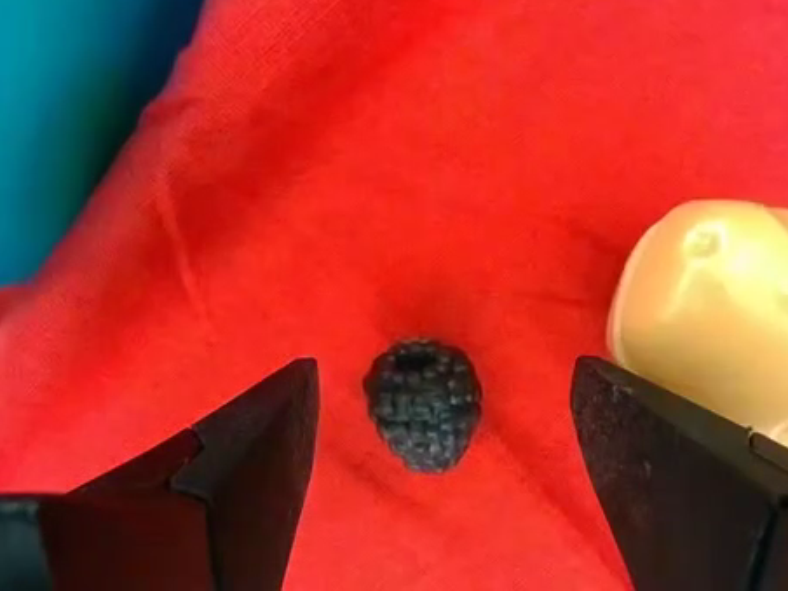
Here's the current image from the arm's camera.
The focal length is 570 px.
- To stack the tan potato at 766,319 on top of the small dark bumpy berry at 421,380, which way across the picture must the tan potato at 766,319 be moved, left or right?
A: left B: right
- A
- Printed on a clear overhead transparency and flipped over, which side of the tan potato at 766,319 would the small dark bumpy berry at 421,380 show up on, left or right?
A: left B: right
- B
